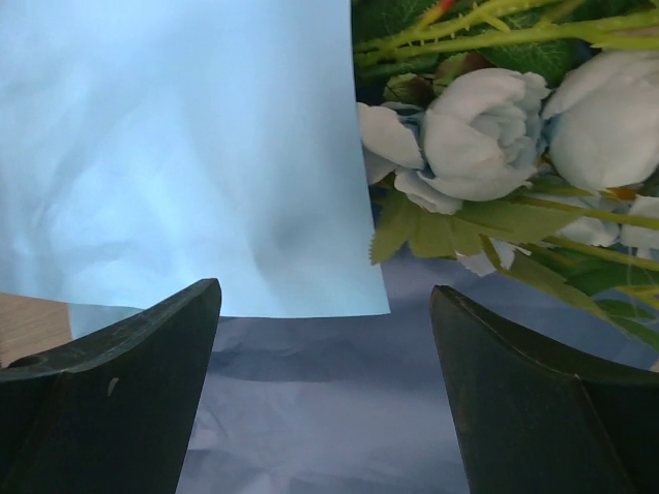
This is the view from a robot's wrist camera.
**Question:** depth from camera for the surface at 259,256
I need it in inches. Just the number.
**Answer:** 6.8

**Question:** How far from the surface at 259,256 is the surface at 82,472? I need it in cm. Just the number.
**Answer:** 10.6

